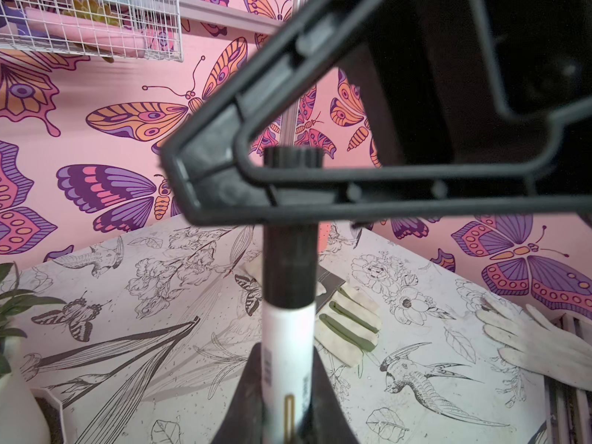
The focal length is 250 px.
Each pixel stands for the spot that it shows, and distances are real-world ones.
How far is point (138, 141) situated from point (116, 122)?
4.9cm

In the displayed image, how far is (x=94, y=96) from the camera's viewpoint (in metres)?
0.40

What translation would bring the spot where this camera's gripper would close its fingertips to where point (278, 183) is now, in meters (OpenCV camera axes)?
(0.003, -0.056, -0.050)

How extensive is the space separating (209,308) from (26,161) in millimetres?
360

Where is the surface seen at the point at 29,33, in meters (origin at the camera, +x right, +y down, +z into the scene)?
(-0.258, -0.171, 0.223)

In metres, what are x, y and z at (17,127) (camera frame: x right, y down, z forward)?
(-0.416, -0.133, 0.347)

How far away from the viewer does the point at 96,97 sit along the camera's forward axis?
0.41 metres

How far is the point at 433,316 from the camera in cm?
45.9

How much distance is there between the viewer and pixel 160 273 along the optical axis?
44.4 centimetres

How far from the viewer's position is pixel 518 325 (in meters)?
0.47

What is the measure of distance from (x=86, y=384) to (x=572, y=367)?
68.8cm

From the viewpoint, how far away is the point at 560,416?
0.35 m

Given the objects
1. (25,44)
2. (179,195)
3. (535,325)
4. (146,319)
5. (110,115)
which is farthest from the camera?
(535,325)

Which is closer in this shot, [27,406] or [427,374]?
[27,406]

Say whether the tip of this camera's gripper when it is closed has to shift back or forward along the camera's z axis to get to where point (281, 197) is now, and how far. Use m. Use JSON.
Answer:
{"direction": "back", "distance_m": 0.049}

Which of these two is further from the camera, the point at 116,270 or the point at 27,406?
the point at 116,270

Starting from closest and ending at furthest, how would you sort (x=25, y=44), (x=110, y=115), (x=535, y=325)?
(x=25, y=44), (x=110, y=115), (x=535, y=325)

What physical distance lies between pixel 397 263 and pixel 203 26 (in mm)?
621

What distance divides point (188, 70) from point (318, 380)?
23.45 inches

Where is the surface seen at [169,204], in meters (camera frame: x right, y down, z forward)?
(-0.305, -0.039, 0.583)

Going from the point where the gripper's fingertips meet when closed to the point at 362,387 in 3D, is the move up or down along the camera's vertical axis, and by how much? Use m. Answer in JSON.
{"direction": "down", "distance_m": 0.157}

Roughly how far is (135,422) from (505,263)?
686 mm

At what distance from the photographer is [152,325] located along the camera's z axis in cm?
36.1

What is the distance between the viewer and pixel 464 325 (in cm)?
45.3

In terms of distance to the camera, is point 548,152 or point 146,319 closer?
point 548,152

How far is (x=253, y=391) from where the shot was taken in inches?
2.47

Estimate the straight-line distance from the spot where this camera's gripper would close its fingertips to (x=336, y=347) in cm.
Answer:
31.4
